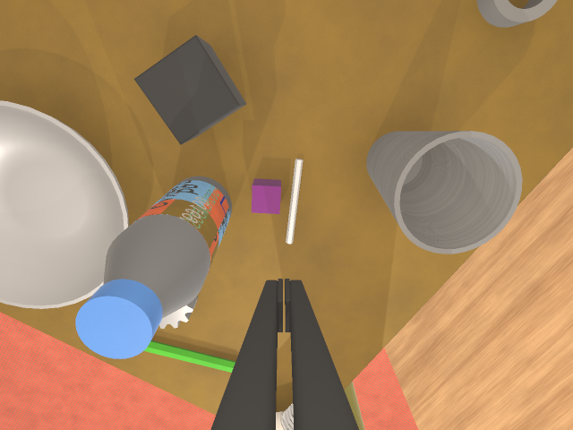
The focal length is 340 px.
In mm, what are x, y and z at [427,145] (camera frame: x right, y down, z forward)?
(70, -35, 171)

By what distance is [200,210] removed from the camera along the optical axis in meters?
0.214

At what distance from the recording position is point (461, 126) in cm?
27.0

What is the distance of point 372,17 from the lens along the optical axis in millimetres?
244

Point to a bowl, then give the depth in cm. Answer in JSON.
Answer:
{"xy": [53, 211], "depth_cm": 28.2}

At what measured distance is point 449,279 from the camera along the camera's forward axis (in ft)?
2.391

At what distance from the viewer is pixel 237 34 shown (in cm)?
24.6

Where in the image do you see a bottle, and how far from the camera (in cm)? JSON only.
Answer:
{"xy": [155, 268], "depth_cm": 15.7}

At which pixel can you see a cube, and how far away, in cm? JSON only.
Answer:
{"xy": [266, 196], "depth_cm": 26.3}

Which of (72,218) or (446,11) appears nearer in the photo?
(446,11)

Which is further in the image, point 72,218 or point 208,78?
point 72,218

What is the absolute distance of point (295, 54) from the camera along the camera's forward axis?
25.1 cm

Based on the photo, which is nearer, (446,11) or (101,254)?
(446,11)

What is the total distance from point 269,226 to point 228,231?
0.115 feet

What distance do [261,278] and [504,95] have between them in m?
0.245

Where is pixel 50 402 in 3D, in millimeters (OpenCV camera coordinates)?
(-942, 749, 1370)

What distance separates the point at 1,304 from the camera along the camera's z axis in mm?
315

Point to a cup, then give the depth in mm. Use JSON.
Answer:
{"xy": [446, 186], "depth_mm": 239}

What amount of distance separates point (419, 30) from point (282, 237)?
189 millimetres

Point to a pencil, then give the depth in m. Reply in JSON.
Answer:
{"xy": [190, 356], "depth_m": 0.327}

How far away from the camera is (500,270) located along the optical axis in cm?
63.1
